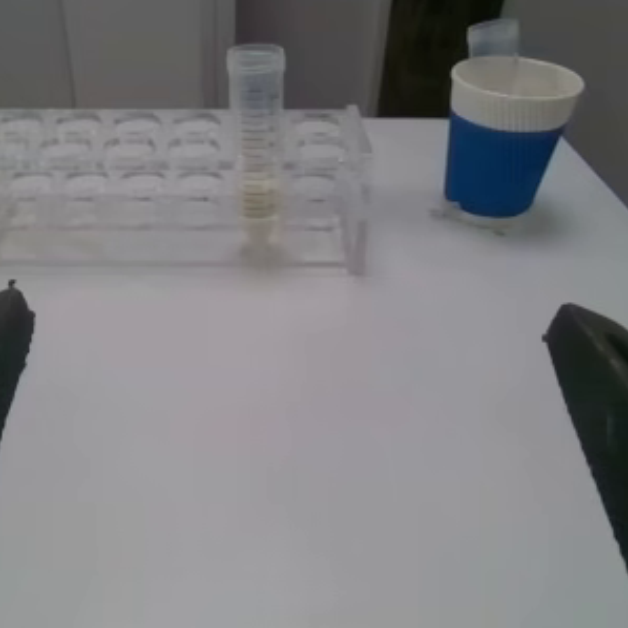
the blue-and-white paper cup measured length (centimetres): 10
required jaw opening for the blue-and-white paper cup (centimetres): 6
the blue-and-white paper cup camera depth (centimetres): 44
